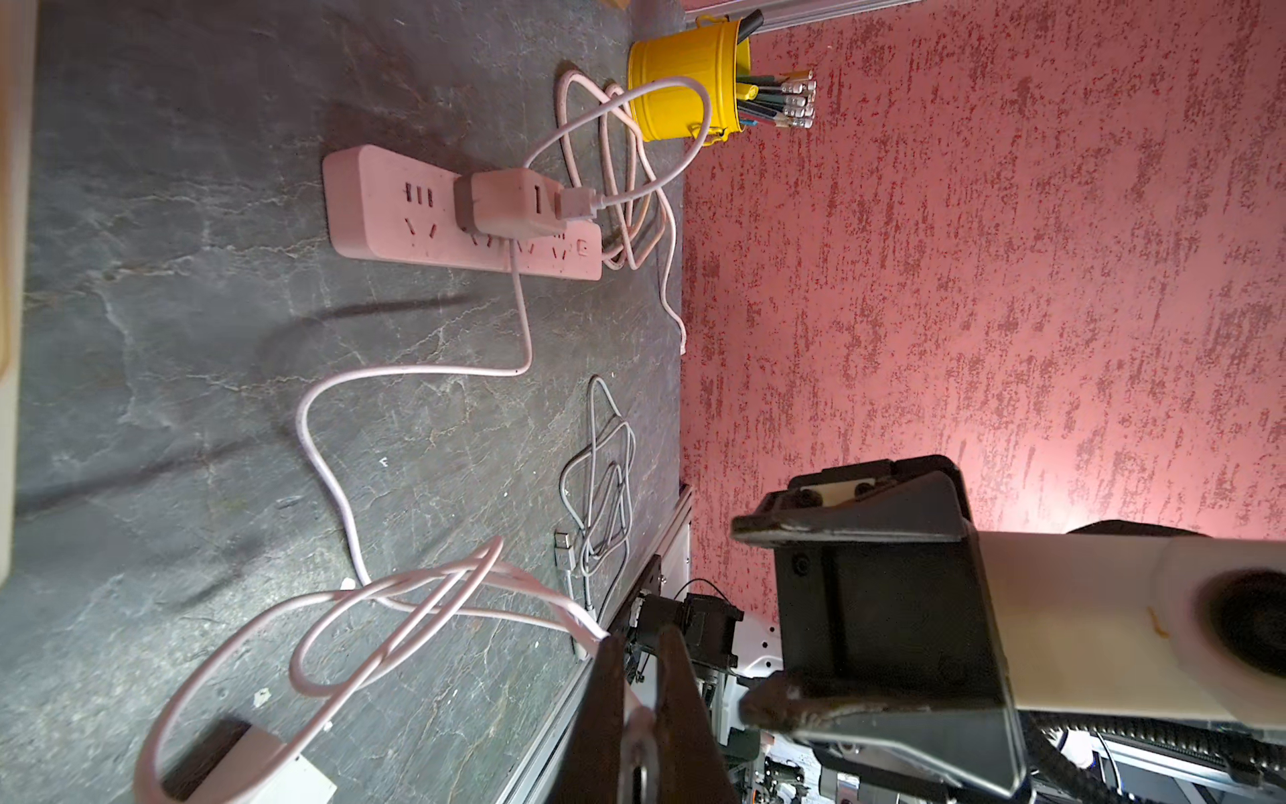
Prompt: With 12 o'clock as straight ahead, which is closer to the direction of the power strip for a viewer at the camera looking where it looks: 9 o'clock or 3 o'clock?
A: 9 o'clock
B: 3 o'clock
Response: A

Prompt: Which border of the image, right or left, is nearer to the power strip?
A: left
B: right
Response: A

